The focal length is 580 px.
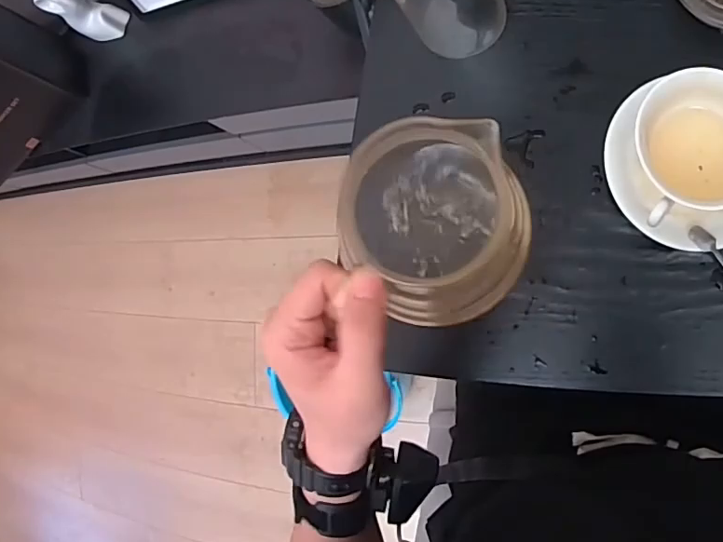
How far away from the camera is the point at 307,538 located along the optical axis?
379 mm

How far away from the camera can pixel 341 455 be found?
0.998 feet

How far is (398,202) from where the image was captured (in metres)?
0.363

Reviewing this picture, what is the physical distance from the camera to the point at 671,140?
1.226 feet

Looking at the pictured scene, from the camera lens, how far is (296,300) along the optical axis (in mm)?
275

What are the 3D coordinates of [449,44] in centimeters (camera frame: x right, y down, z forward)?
(7.4, -20.4, 48.5)

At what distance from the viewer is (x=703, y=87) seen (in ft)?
1.043

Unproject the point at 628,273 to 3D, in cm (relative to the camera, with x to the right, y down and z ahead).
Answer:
(20.6, 0.4, 41.1)

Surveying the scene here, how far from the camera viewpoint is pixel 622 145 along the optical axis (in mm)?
397

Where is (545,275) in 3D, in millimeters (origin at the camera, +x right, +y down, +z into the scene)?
(146, 4, 439)

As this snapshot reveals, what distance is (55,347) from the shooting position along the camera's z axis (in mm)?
1590

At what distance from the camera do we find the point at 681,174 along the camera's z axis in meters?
0.374
